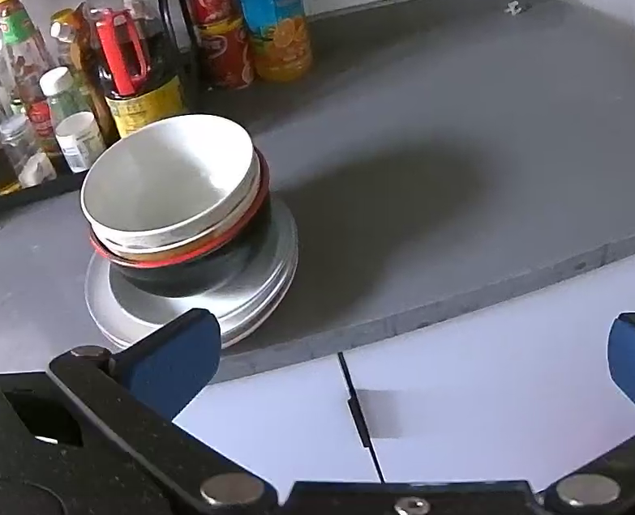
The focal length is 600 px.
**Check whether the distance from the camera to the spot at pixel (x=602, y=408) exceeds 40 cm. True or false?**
true

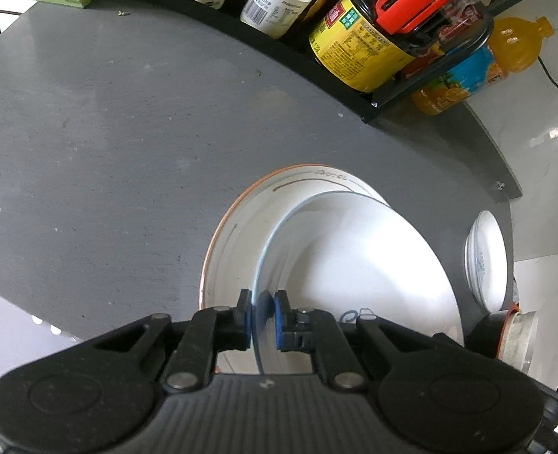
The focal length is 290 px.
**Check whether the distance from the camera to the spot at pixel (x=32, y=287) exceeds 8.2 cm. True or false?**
true

